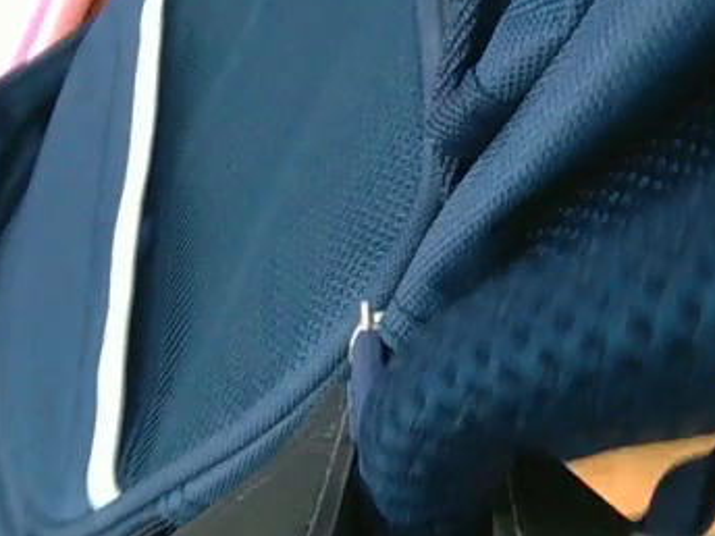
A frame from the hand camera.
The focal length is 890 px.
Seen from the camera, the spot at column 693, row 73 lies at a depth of 0.104 meters.
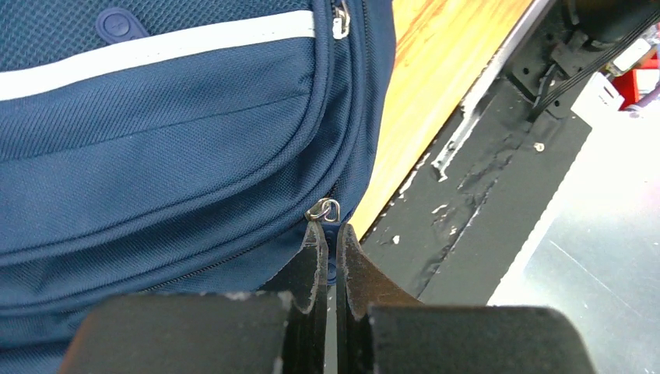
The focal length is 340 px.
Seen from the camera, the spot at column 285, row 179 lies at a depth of 0.148 meters.
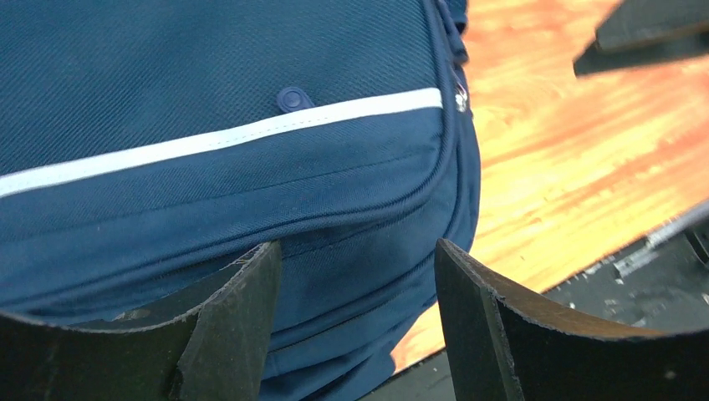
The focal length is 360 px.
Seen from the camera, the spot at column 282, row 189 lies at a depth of 0.157 meters.
